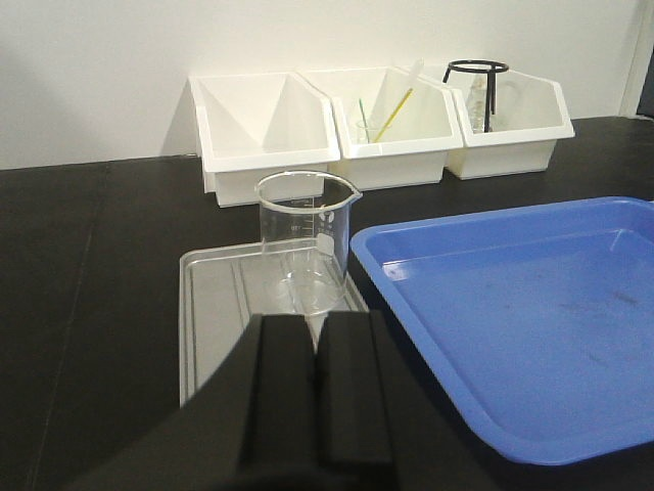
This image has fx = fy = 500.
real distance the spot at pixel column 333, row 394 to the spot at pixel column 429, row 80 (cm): 66.0
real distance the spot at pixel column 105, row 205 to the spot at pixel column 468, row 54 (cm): 60.0
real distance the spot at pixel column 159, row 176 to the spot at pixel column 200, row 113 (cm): 16.0
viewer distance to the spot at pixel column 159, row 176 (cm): 68.0
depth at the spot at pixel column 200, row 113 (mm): 557
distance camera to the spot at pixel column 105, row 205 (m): 0.600
